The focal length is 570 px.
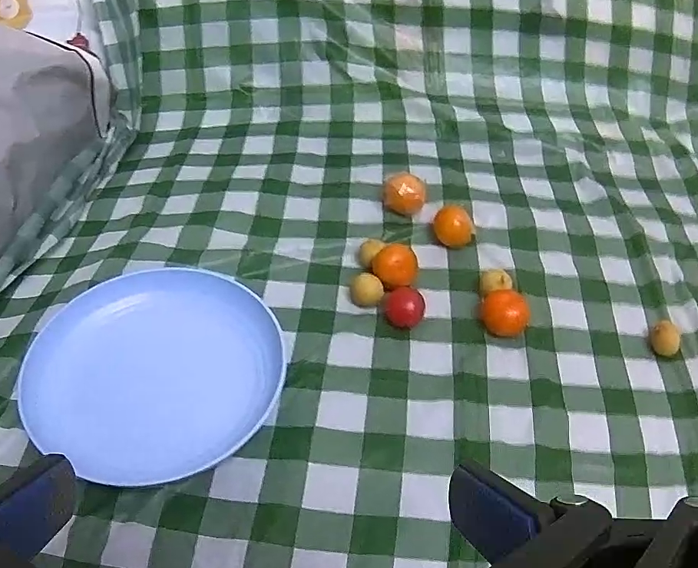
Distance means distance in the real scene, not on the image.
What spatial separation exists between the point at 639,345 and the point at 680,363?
4.1 cm

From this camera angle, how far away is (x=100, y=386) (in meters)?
0.386

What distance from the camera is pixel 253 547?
31.4cm

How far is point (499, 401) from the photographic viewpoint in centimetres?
39.4

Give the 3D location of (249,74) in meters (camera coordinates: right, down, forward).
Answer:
(-0.115, -0.259, 0.670)

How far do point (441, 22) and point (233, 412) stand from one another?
0.522m

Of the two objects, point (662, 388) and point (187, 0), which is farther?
point (187, 0)

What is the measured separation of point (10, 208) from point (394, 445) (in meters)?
0.401

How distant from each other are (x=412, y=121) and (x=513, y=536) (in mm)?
595

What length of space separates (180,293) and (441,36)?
0.449m

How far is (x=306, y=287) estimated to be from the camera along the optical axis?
48.1 cm

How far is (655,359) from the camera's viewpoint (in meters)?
0.423

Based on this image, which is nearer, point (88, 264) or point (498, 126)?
point (88, 264)

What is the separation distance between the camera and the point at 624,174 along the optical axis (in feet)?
1.964

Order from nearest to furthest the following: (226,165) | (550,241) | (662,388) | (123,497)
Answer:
(123,497) < (662,388) < (550,241) < (226,165)

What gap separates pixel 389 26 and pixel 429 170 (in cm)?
20.4

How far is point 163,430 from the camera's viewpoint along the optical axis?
365mm

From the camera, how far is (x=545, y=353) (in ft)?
1.401

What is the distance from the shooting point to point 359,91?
2.174 feet

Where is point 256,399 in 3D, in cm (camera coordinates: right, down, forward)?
(-6.3, 7.8, 38.1)

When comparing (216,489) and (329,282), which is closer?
(216,489)

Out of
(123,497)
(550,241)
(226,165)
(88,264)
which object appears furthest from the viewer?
(226,165)

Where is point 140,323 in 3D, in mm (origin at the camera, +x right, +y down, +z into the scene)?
(-164, 30, 431)
